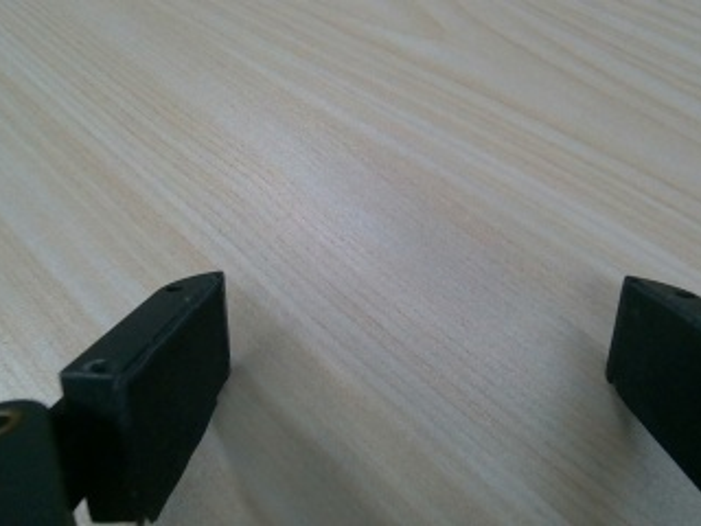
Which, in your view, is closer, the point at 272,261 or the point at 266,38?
the point at 272,261

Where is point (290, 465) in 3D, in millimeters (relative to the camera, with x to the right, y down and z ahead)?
(-12, 41, 95)

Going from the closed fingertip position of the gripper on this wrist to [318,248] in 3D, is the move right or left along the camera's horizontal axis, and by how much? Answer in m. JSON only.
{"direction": "left", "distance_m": 0.022}

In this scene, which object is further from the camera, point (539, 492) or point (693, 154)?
point (693, 154)

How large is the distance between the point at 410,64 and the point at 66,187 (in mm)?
106

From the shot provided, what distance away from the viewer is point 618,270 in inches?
4.41

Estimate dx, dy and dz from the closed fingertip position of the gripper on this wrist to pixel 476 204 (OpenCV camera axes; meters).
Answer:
(0.019, -0.024, 0.011)

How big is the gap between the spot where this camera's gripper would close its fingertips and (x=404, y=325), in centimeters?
0.7

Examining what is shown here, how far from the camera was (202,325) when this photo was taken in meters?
0.080

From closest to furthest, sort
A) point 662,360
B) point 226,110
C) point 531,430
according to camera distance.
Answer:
point 662,360, point 531,430, point 226,110

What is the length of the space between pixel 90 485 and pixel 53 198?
0.094 metres

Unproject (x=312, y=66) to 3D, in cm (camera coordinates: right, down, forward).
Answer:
(-1.2, -6.2, 15.0)

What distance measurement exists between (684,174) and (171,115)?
0.479 feet

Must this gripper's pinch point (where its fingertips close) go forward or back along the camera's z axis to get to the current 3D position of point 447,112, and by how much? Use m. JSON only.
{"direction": "forward", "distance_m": 0.026}

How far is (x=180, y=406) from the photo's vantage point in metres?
0.073

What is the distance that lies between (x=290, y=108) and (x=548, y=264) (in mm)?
85

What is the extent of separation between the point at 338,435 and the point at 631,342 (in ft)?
0.191

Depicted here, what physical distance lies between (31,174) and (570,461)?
153 mm

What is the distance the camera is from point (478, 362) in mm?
103

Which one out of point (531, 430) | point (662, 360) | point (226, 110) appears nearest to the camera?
point (662, 360)

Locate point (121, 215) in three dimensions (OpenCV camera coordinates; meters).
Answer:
(-0.060, -0.012, 0.126)

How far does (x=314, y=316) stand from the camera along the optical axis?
0.362 feet

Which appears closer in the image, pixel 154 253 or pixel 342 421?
pixel 342 421

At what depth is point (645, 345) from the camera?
7.7 cm

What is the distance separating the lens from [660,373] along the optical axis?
7.3 cm

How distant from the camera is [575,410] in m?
0.097

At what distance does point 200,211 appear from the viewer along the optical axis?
126 millimetres
